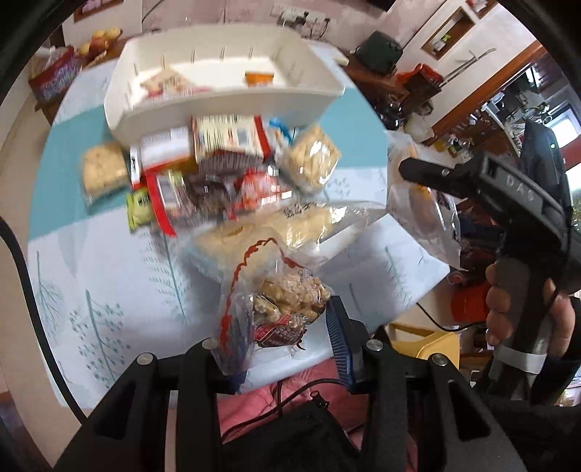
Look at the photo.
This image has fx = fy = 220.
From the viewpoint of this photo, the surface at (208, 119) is 219 millimeters away.
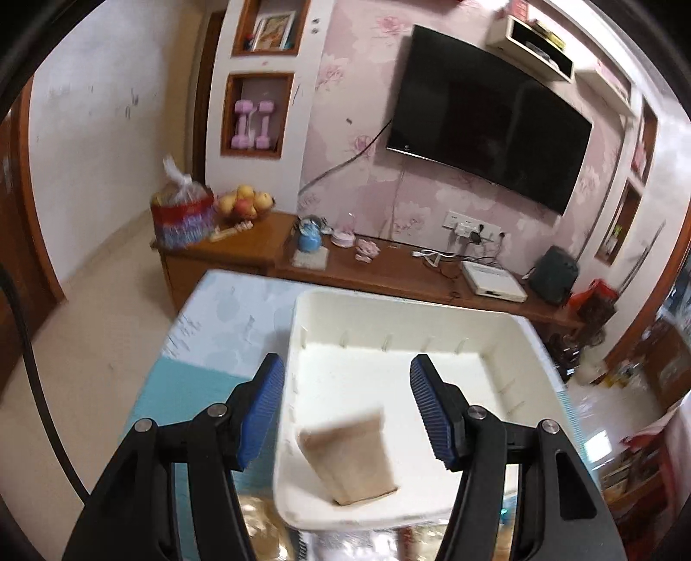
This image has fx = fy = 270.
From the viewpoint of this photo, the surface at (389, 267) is 1137 millimeters away.
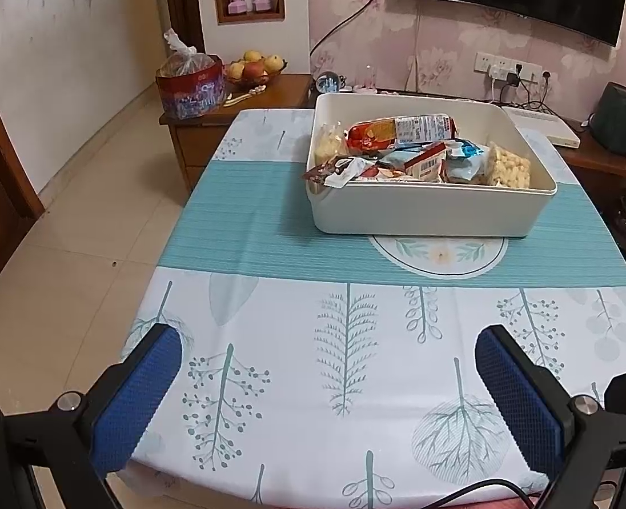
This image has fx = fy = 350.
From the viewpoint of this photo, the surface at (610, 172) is 1091 millimeters away.
